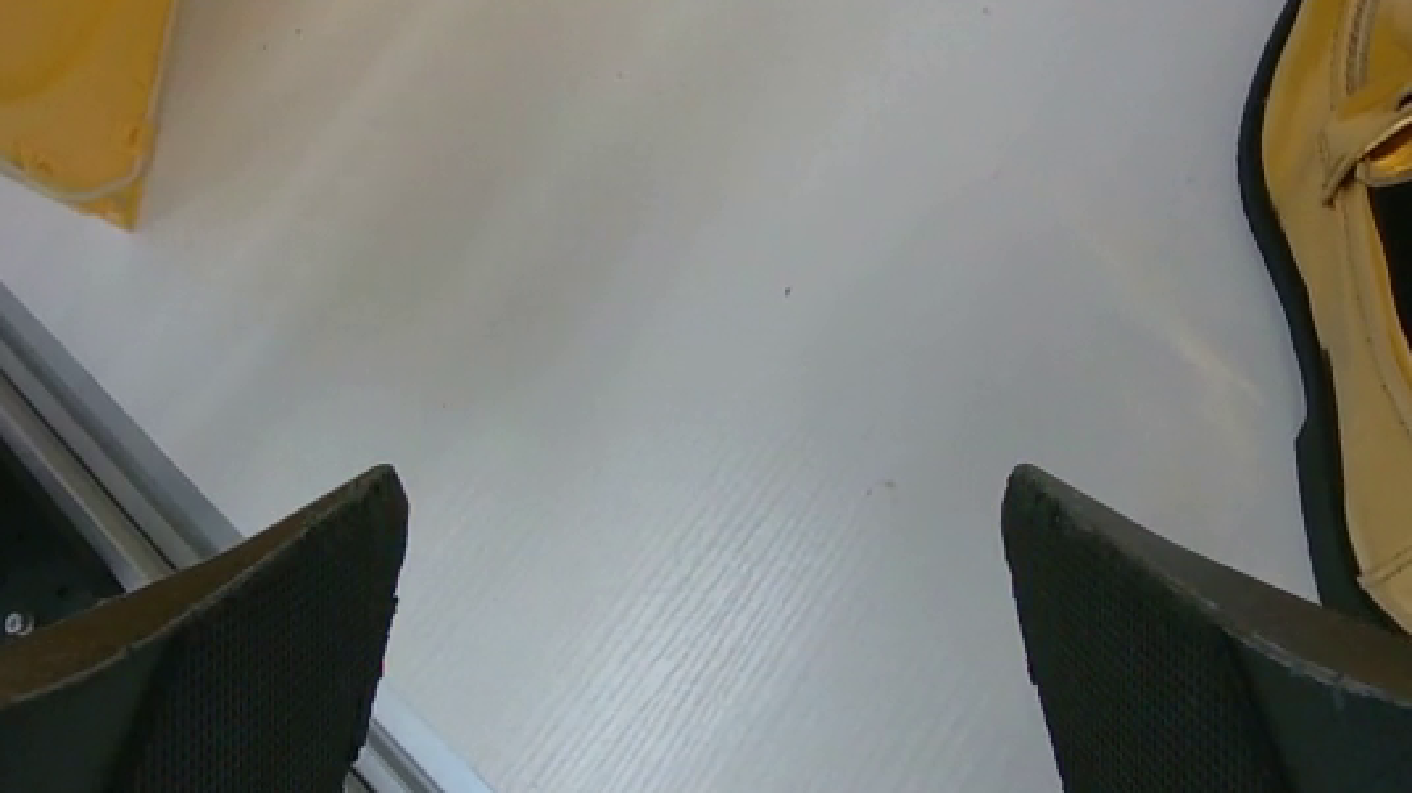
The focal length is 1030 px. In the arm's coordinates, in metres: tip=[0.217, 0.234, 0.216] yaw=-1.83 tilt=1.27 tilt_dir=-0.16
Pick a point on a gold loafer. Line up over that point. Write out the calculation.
Gold loafer: at (1397, 154)
Spot straight below the gripper: (893, 644)
Gap right in the picture ≈ 0.151 m
Gap up in the picture ≈ 0.110 m
Picture right, in the arm's axes = (cos(yaw), sin(yaw)) = (cos(-1.83), sin(-1.83)) = (-0.256, -0.967)
Picture up, in the arm's axes = (-sin(yaw), cos(yaw)) = (0.967, -0.256)
Move = gap right * picture right + gap up * picture up = 0.151 * (-0.256, -0.967) + 0.110 * (0.967, -0.256) = (0.068, -0.174) m
Goal = tip + move = (0.217, 0.234) + (0.068, -0.174) = (0.285, 0.060) m
Distance to move = sqrt(0.068^2 + (-0.174)^2) = 0.187 m
Lined up before the move (within 0.02 m)? 0.187 >= 0.02, so no
